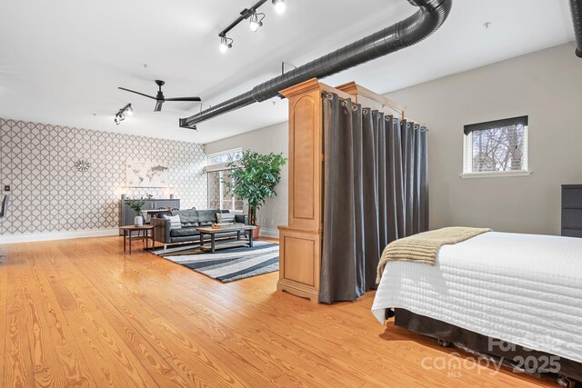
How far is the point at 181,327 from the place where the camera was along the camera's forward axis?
255 cm

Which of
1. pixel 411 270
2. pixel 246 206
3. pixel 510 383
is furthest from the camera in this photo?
pixel 246 206

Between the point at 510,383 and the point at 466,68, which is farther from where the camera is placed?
the point at 466,68

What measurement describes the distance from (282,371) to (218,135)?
8524 millimetres

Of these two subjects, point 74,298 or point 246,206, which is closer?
point 74,298

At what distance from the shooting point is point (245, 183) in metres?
7.71

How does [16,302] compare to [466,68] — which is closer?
[16,302]

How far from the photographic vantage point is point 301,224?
11.0 feet

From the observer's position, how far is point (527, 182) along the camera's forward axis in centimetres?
415

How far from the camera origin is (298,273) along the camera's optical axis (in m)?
3.35

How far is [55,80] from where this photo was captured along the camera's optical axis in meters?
5.02

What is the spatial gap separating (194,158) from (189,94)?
5.08 meters

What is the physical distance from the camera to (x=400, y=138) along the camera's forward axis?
13.8ft

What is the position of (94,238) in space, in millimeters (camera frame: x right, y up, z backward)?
(-5279, -1195, -8180)

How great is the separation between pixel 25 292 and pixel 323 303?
132 inches

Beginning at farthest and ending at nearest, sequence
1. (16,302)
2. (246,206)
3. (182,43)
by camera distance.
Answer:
(246,206) > (182,43) > (16,302)

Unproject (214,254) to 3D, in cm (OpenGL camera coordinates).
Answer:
(-142, -112, -562)

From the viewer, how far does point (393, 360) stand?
6.70 ft

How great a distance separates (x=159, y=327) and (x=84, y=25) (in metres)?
3.38

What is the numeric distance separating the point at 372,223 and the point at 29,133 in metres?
8.80

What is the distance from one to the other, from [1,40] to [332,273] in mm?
4849

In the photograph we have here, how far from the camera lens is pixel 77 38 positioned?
12.1ft

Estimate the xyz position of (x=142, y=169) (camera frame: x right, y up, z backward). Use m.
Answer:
(-4.60, 0.76, -9.44)
